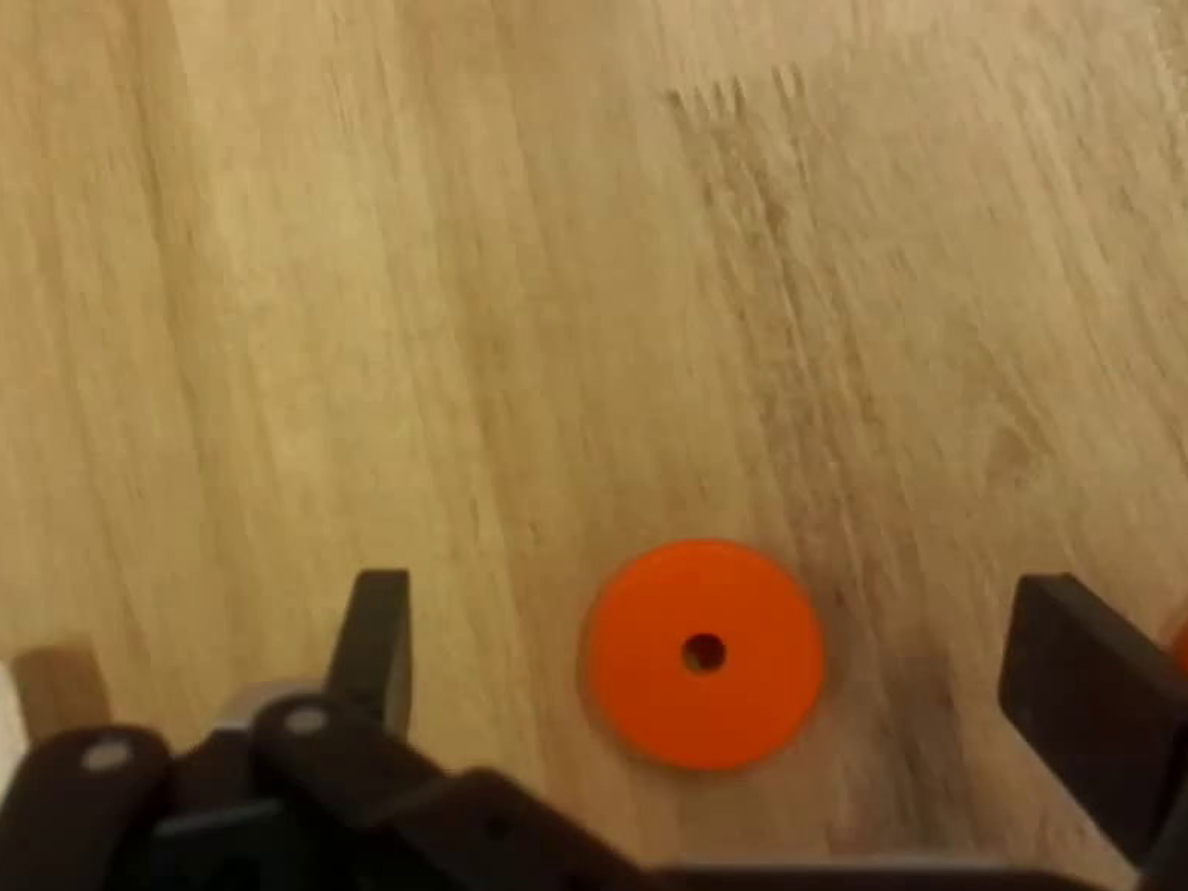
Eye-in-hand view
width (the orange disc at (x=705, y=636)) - 3.7 cm
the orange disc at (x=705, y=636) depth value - 18.1 cm
